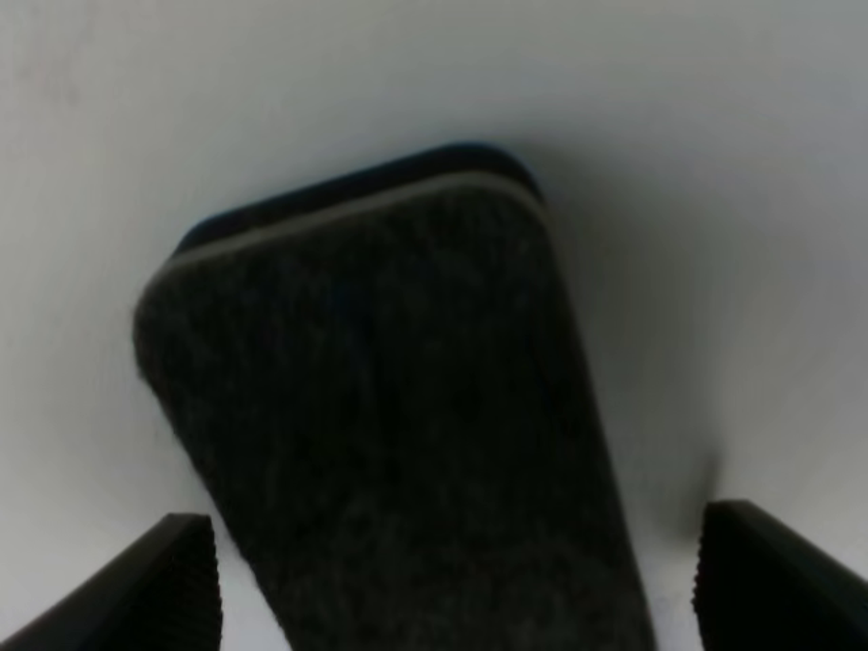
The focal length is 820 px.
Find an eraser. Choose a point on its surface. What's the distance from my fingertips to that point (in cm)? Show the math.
Where the fingertips would meet: pixel (463, 530), depth ~ 12.4 cm
Eraser: pixel (393, 433), depth ~ 9.5 cm
Ahead = object depth - fingertip depth = 9.5 - 12.4 = -2.9 cm
Right of the fingertips ~ -0.9 cm
Down from the fingertips ~ -1.8 cm
Total distance = sqrt(ahead**2 + right**2 + down**2) = sqrt((-2.9)**2 + (-0.9)**2 + (-1.8)**2) = 3.5 cm
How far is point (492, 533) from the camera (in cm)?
10.1
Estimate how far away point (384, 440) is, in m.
0.095
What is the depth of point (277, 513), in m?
0.098
